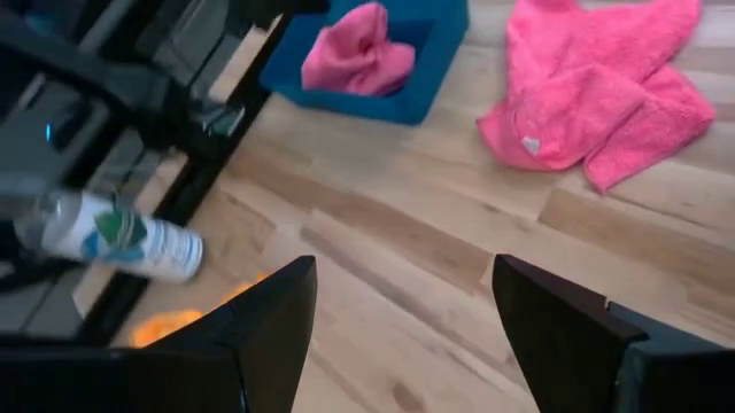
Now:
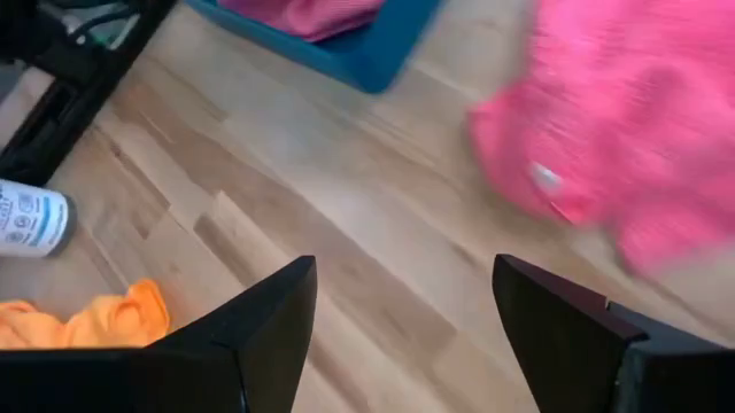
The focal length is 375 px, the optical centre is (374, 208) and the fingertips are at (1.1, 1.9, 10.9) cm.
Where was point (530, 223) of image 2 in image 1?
[530, 178]
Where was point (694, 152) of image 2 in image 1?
[616, 111]
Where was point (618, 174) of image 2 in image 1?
[575, 133]
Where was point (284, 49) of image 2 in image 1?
[349, 109]
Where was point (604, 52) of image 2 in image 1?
[551, 70]
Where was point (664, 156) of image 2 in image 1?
[599, 117]
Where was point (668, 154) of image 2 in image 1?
[602, 115]
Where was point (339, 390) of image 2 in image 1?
[415, 315]
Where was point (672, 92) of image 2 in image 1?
[595, 81]
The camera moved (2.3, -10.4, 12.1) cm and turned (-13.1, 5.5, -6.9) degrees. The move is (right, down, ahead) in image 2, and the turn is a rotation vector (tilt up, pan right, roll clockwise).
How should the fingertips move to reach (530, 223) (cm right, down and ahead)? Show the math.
Match in image 1: (530, 178)
Lens distortion: small
Without the rotation = (530, 178) rotated by (13.1, -5.5, 6.9) degrees = (502, 109)
Disparity in y = 109 - 223 = -114 px
Pixels from centre = 109 - 208 = -99 px
Depth = (focal length · move down - pixels from centre · move ahead) / disparity = (375 · (-10.4) - (-99) · 12.1) / (-114) = (-3900 - (-1197.9)) / (-114) = -2702.1 / (-114) = 23.7 cm
Right of the camera = (x - centre x) · depth / focal length = (530 - 374) · 23.7 / 375 = 9.9 cm
Down from the camera = (y - centre y) · depth / focal length = (223 - 208) · 23.7 / 375 = 0.9 cm
From the fingertips = (right, down, depth) - fingertips = (9.9, 0.9, 23.7) - (1.1, 1.9, 10.9) = (8.8, -1.0, 12.8) cm
Would closing now pinch that exact spot? no
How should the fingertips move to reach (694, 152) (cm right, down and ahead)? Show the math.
Match in image 1: (616, 111)
Lens distortion: small
Without the rotation = (616, 111) rotated by (13.1, -5.5, 6.9) degrees = (599, 51)
Disparity in y = 51 - 152 = -101 px
Pixels from centre = 51 - 208 = -157 px
Depth = (focal length · move down - pixels from centre · move ahead) / disparity = (375 · (-10.4) - (-157) · 12.1) / (-101) = (-3900 - (-1899.7)) / (-101) = -2000.3 / (-101) = 19.8 cm
Right of the camera ≈ 17.1 cm
Down from the camera ≈ -3.0 cm
From the fingertips = (right, down, depth) - fingertips = (17.1, -3.0, 19.8) - (1.1, 1.9, 10.9) = (16.0, -4.9, 8.9) cm
Would closing now pinch that exact spot? no
